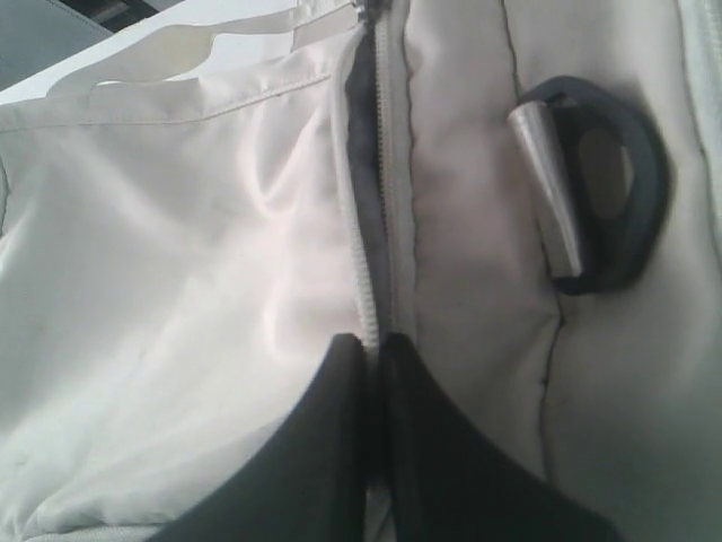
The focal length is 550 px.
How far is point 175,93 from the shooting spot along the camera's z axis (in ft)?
1.097

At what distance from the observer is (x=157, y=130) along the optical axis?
331 mm

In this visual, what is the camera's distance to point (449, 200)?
158 mm

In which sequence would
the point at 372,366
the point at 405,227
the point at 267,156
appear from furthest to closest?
the point at 267,156 → the point at 405,227 → the point at 372,366

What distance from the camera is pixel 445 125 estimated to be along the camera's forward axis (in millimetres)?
160

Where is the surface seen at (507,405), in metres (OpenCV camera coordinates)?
(0.039, 0.042, 0.149)

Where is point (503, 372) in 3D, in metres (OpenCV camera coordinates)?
(0.039, 0.033, 0.151)

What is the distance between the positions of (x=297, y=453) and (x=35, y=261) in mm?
323

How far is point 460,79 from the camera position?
16.3 centimetres

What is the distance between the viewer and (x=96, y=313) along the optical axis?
32.4cm

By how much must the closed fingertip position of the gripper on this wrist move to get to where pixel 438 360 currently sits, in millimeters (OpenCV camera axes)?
(21, -3, 22)

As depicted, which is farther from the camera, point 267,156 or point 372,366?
point 267,156

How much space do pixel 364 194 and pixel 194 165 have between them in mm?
209

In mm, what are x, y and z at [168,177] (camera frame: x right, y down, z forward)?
(-111, -42, 325)

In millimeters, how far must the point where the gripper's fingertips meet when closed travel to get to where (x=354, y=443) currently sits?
35

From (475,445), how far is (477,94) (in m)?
0.116

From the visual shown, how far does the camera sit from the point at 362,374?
101 millimetres

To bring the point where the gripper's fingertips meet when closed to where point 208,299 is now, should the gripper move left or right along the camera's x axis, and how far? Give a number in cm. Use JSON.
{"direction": "left", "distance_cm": 8.0}

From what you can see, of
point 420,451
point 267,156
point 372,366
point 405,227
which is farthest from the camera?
point 267,156

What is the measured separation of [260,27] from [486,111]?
0.297 m

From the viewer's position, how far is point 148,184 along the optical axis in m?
0.326

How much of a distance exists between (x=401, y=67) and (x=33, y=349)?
0.285 m

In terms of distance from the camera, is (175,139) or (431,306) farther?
(175,139)

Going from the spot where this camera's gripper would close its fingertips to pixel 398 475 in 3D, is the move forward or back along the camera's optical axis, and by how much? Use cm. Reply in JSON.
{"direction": "back", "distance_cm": 4.6}

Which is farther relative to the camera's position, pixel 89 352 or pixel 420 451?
pixel 89 352

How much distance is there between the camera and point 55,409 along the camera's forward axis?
12.08 inches
